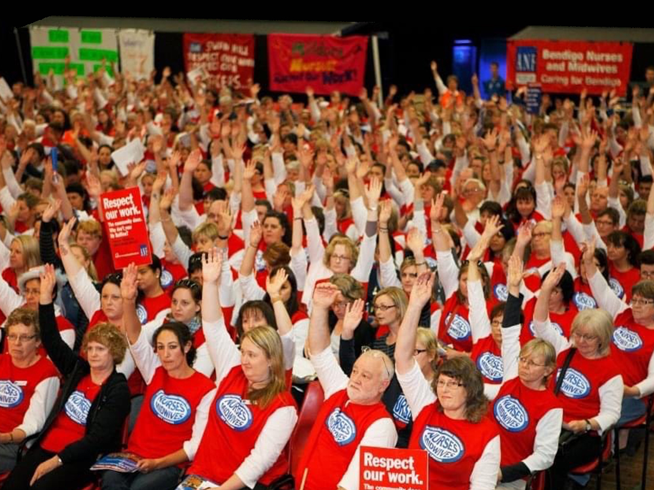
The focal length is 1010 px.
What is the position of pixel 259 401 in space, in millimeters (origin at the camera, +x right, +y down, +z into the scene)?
(-318, 741, 4781)

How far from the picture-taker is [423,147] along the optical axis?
1131cm

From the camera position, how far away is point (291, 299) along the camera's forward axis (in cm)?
605

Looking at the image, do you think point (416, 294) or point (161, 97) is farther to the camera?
point (161, 97)

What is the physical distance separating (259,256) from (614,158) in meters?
4.94

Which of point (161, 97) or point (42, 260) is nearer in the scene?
point (42, 260)

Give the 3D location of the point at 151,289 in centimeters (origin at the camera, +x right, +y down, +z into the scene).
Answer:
(-111, 28, 636)

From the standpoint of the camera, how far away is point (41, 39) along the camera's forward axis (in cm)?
1927

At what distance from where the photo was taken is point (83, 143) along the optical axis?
11.3 meters

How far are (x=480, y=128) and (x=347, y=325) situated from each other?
896 centimetres

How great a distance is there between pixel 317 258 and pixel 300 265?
0.72ft

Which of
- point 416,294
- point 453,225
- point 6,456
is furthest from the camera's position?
point 453,225

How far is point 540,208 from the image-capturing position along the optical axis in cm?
845

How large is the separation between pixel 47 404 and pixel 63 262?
40.0 inches

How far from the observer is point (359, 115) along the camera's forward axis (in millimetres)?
14102

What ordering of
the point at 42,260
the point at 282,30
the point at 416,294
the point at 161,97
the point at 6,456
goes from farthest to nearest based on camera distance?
1. the point at 282,30
2. the point at 161,97
3. the point at 42,260
4. the point at 6,456
5. the point at 416,294

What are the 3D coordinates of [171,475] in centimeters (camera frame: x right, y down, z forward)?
(-78, 115, 502)

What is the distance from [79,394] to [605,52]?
490 inches

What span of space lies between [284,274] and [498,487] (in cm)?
163

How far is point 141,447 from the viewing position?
201 inches

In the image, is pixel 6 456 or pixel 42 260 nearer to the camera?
pixel 6 456

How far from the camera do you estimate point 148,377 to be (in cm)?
535

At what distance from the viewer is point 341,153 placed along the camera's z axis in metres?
10.7
